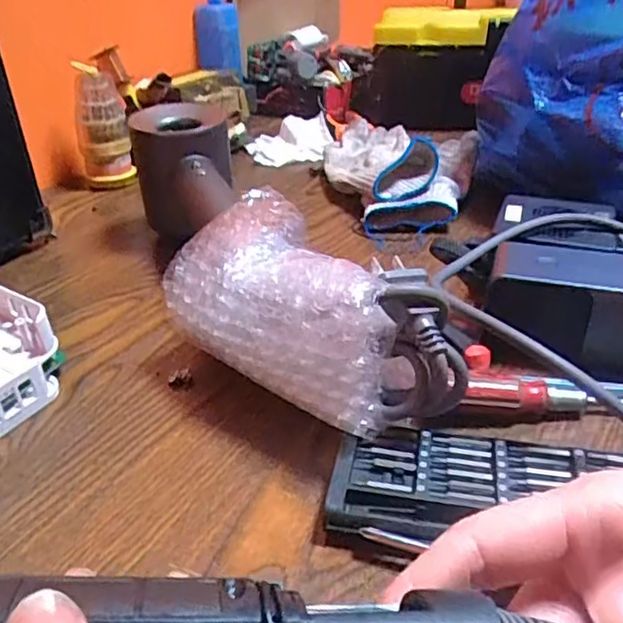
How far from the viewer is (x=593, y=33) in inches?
18.08

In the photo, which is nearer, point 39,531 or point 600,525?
point 600,525

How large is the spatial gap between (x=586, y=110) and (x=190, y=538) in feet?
1.325

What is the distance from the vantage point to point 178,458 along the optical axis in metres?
0.310

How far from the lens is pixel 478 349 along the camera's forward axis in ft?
1.163

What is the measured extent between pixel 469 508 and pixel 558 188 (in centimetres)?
30.3

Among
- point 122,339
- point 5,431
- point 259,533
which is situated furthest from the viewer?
point 122,339

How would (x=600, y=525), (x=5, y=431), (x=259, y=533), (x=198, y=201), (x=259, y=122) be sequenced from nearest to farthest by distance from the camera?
1. (x=600, y=525)
2. (x=259, y=533)
3. (x=5, y=431)
4. (x=198, y=201)
5. (x=259, y=122)

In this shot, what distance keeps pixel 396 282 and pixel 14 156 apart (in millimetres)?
341

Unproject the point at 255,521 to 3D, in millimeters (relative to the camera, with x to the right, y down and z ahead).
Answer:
(-25, 94, 278)

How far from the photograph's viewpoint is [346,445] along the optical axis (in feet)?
0.959

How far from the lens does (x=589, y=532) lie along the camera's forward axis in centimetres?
15.2

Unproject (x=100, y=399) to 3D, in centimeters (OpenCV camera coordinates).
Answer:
(-12.0, 5.0, 35.2)

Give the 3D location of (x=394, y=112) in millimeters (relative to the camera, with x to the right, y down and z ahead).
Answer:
(115, -276, 857)

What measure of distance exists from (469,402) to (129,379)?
0.638 ft

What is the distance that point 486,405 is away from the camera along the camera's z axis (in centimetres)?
32.2

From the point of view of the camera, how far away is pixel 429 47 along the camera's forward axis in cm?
67.9

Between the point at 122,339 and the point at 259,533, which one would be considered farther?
the point at 122,339

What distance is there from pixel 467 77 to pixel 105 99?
40.8cm

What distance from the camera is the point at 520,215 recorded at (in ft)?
1.452

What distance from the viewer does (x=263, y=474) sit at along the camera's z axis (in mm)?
300

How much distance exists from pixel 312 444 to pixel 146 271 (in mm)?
231

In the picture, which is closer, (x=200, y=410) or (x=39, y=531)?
(x=39, y=531)
